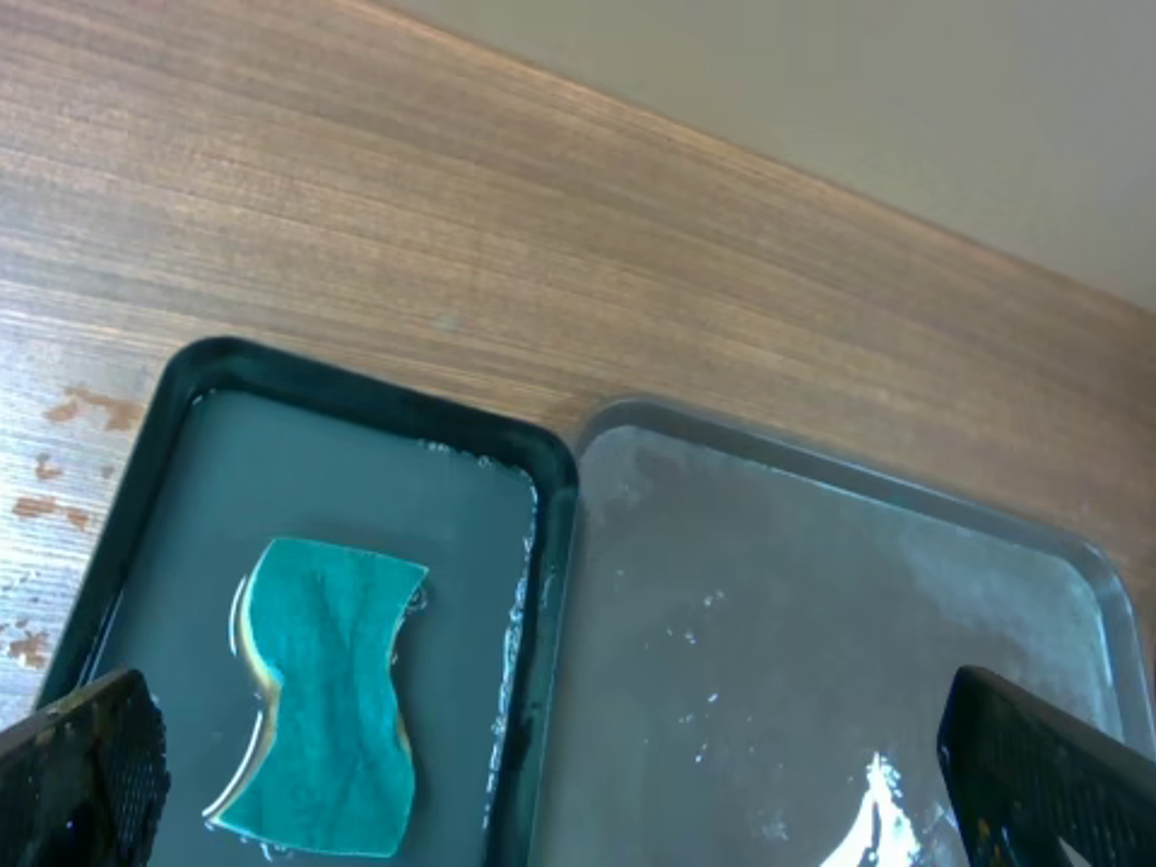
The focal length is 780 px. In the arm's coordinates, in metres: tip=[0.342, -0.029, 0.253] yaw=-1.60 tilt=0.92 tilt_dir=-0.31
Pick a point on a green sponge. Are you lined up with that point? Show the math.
Green sponge: pixel (319, 795)
Going straight down, the gripper lands at: (335, 752)
Offset right in the image ~ -0.005 m
Offset up in the image ~ -0.015 m
Image right, in the arm's axes = (cos(yaw), sin(yaw)) = (cos(-1.60), sin(-1.60)) = (-0.029, -1.000)
Image up, in the arm's axes = (-sin(yaw), cos(yaw)) = (1.000, -0.029)
Move = offset right * image right + offset up * image up = -0.005 * (-0.029, -1.000) + (-0.015) * (1.000, -0.029) = (-0.015, 0.005) m
Target = tip + move = (0.342, -0.029) + (-0.015, 0.005) = (0.327, -0.024) m
Length of the move = sqrt((-0.015)**2 + 0.005**2) = 0.016 m
Lined up (within 0.02 m)? 0.016 < 0.02, so yes
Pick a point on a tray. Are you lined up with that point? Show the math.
Tray: pixel (795, 588)
Going straight down, the gripper lands at: (335, 752)
Offset right in the image ~ 0.245 m
Offset up in the image ~ 0.090 m
Image right, in the arm's axes = (cos(yaw), sin(yaw)) = (cos(-1.60), sin(-1.60)) = (-0.029, -1.000)
Image up, in the arm's axes = (-sin(yaw), cos(yaw)) = (1.000, -0.029)
Move = offset right * image right + offset up * image up = 0.245 * (-0.029, -1.000) + 0.090 * (1.000, -0.029) = (0.083, -0.248) m
Target = tip + move = (0.342, -0.029) + (0.083, -0.248) = (0.425, -0.277) m
Length of the move = sqrt(0.083**2 + (-0.248)**2) = 0.262 m
Lined up (within 0.02 m)? 0.262 >= 0.02, so no
